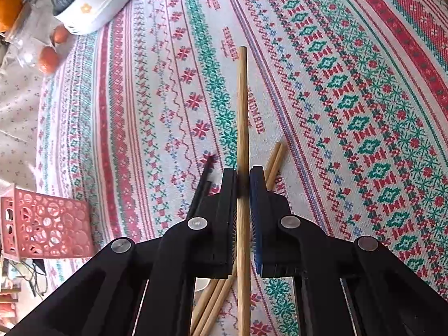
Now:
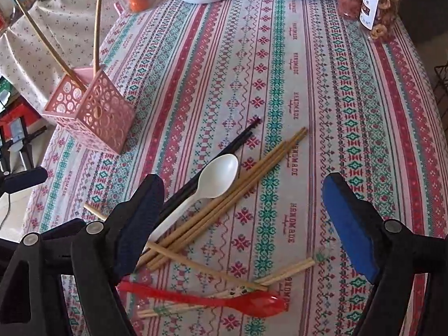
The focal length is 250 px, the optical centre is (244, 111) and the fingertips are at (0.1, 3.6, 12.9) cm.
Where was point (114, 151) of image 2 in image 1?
[87, 257]
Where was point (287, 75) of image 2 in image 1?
[225, 67]
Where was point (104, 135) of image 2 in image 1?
[64, 252]
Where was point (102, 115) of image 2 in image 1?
[48, 234]
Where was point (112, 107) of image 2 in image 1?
[53, 216]
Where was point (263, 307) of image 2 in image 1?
out of view
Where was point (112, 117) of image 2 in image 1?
[60, 226]
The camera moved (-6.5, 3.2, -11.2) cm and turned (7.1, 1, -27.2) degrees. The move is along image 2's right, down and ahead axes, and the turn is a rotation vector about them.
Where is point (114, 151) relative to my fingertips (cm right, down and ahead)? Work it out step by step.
Match in image 1: (87, 257)
Lens distortion: too large to triangulate
Depth by eye ≈ 28.9 cm
Right of the camera ≈ -16.9 cm
Down from the camera ≈ 5.2 cm
Offset = (right, down, depth) - fingertips = (-16.9, 5.2, 28.9) - (0.1, 3.6, 12.9) = (-17.0, 1.6, 16.0) cm
Between the fingers? no
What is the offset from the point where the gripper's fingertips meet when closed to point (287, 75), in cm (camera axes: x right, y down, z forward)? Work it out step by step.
Match in image 1: (225, 67)
Lens distortion: small
Corrected for the turn = (225, 67) rotated by (-7.1, -1, 27.2) degrees = (236, 93)
Disparity in x = 236 - 287 = -51 px
Pixels from centre = 236 - 244 = -8 px
Depth = (focal length · move right - pixels from centre · move ahead) / disparity = (250 · (-6.5) - (-8) · (-11.2)) / (-51) = (-1625 - 89.6) / (-51) = -1714.6 / (-51) = 33.6 cm
Right of the camera = (x - centre x) · depth / focal length = (287 - 244) · 33.6 / 250 = 5.8 cm
Down from the camera = (y - centre y) · depth / focal length = (75 - 111) · 33.6 / 250 = -4.8 cm
Offset = (right, down, depth) - fingertips = (5.8, -4.8, 33.6) - (0.1, 3.6, 12.9) = (5.7, -8.4, 20.7) cm
Between the fingers? no
